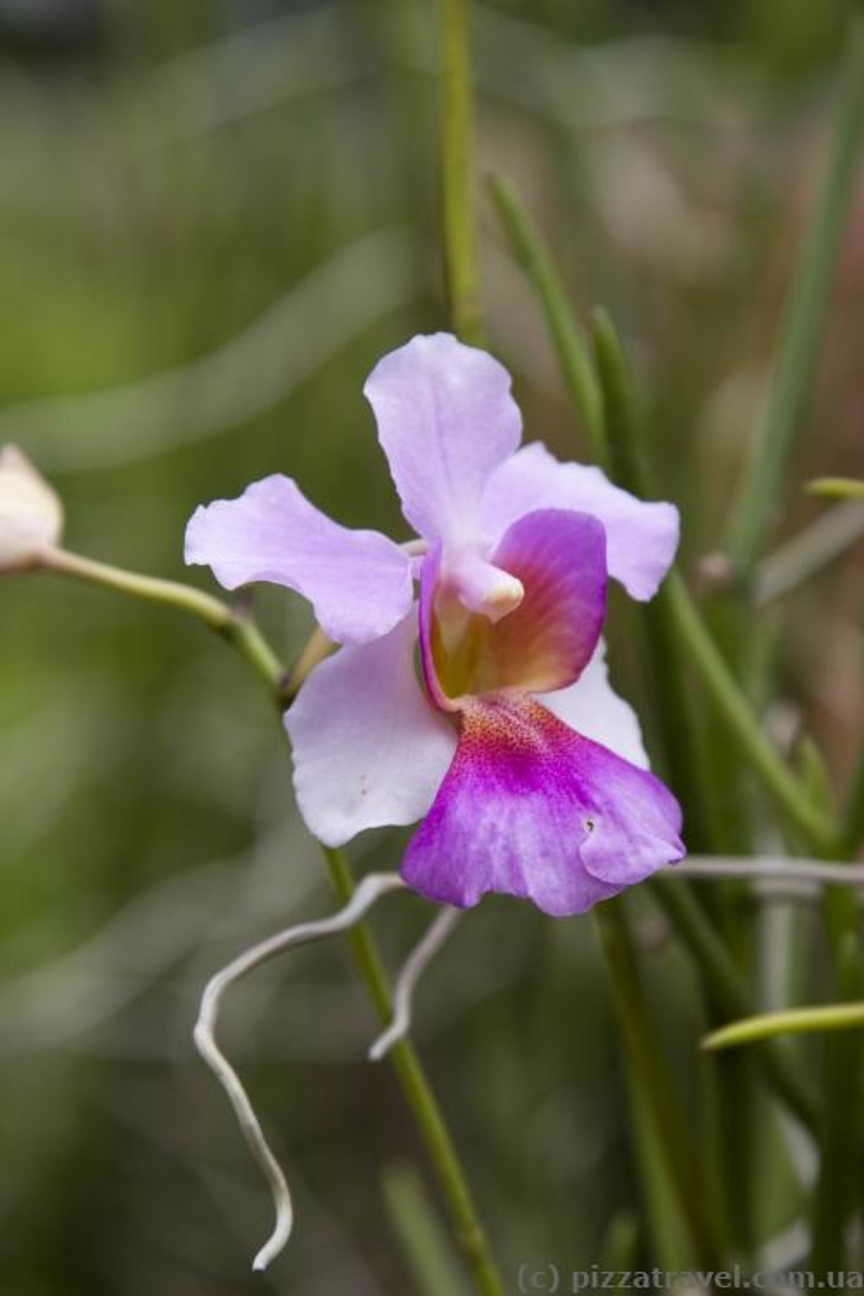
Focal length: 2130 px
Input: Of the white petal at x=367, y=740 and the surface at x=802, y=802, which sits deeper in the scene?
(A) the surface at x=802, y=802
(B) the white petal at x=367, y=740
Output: A
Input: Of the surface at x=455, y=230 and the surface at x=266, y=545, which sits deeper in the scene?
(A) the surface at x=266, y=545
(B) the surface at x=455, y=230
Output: B
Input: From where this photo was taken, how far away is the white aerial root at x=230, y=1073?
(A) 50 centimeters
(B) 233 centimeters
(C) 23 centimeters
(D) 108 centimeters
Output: C
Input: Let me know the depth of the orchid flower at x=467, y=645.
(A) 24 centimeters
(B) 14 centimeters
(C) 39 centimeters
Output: A
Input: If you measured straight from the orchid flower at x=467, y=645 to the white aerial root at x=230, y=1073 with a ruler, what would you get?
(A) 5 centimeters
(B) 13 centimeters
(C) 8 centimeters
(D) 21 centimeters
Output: A
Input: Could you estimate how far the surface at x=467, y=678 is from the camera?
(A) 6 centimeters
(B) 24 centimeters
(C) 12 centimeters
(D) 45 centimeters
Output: B
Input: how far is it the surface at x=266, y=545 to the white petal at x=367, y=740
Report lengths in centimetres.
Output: 2 centimeters
